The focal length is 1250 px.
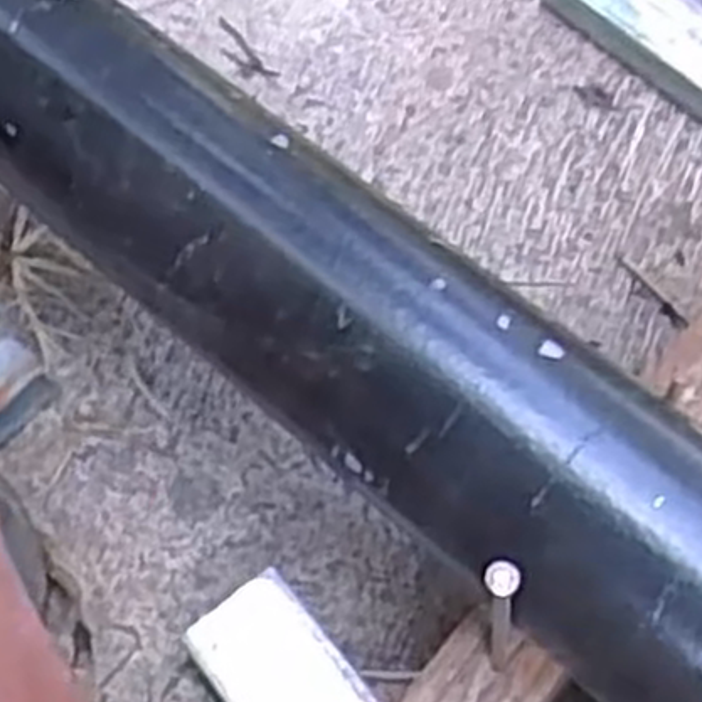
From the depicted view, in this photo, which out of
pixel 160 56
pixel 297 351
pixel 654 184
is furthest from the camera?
pixel 654 184

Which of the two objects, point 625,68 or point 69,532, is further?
point 625,68

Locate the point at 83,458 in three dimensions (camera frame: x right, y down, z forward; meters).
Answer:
(-0.098, 0.039, 0.465)

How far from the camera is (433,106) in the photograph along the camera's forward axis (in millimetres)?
528

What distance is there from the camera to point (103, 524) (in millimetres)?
453

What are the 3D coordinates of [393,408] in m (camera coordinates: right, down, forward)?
(0.011, 0.015, 0.330)

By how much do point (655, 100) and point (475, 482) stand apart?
0.258m

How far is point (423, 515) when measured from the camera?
0.338 m

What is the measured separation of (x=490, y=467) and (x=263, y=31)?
303mm

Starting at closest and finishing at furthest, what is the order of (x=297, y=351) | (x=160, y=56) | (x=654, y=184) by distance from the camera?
(x=297, y=351) < (x=160, y=56) < (x=654, y=184)

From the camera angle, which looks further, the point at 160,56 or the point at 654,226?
the point at 654,226

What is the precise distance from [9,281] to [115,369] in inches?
2.33

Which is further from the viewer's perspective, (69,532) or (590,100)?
(590,100)

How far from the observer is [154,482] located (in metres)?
0.459

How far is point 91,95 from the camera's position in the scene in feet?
1.298

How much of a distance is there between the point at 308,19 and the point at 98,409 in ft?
0.667

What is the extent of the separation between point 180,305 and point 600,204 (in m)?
0.207

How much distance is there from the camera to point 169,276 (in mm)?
363

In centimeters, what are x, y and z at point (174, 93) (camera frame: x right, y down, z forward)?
(-5.5, -8.0, 38.6)

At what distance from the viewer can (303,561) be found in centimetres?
43.9

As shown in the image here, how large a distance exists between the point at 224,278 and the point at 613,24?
253mm

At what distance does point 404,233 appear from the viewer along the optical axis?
35.3cm

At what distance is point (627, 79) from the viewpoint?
1.708 ft
